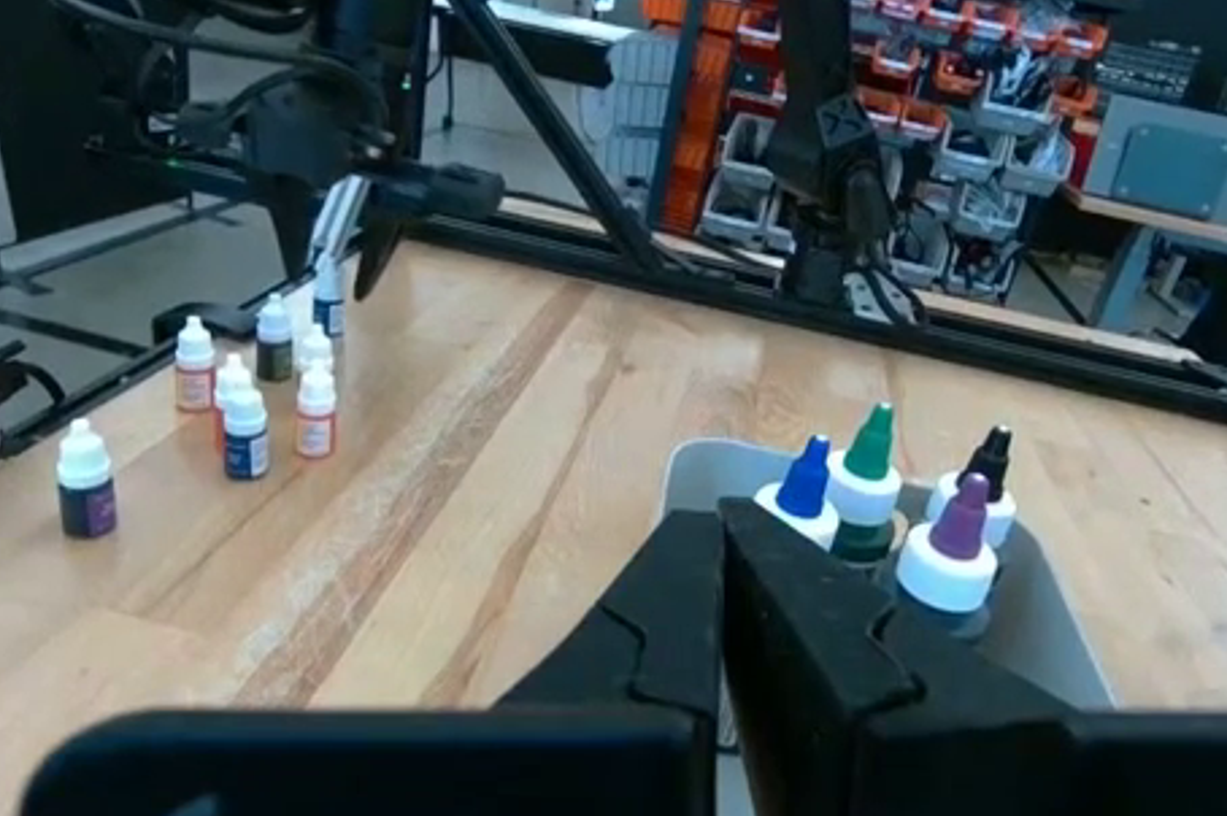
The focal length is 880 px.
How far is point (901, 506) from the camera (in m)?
0.342
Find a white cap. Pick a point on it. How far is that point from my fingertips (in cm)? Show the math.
Where the fingertips would meet: at (715, 527), depth ~ 10.9 cm
White cap: at (82, 460), depth ~ 33.9 cm
Ahead = object depth - fingertip depth = 33.9 - 10.9 = 23.0 cm
Right of the fingertips ~ -22.4 cm
Down from the fingertips ~ 1.4 cm
Distance = sqrt(ahead**2 + right**2 + down**2) = sqrt(23.0**2 + (-22.4)**2 + 1.4**2) = 32.1 cm
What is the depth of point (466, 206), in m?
0.487
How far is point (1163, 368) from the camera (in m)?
0.728
